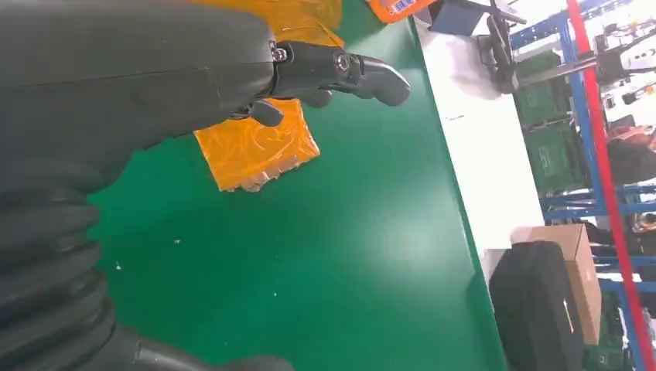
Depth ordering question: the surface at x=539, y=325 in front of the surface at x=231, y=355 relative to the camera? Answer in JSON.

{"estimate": false}

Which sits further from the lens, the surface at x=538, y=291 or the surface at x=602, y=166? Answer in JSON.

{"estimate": "surface at x=602, y=166"}

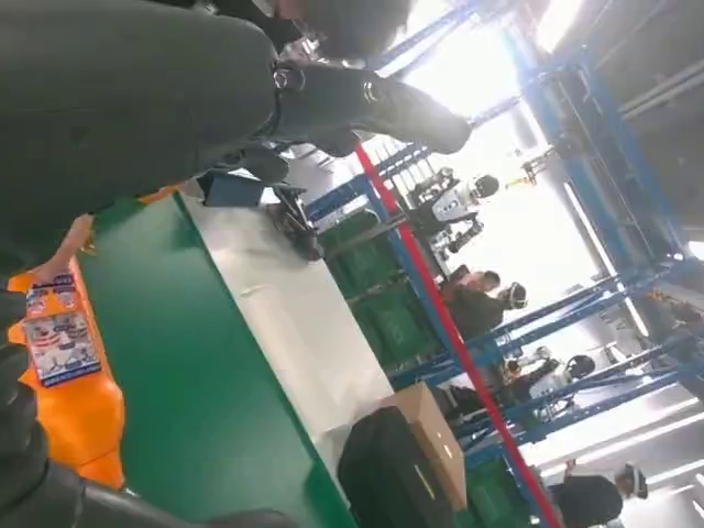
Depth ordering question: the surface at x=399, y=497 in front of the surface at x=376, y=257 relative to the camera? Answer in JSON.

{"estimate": true}

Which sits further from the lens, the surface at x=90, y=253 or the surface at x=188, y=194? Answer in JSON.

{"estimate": "surface at x=188, y=194"}

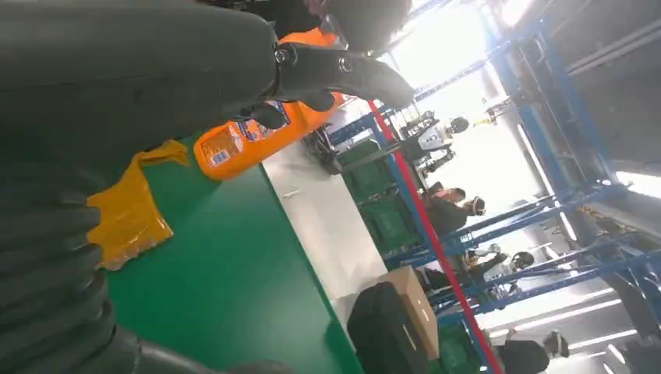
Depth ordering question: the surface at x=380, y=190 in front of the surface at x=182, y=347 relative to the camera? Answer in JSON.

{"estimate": false}

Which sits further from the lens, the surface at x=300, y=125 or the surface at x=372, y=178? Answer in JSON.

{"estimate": "surface at x=372, y=178"}

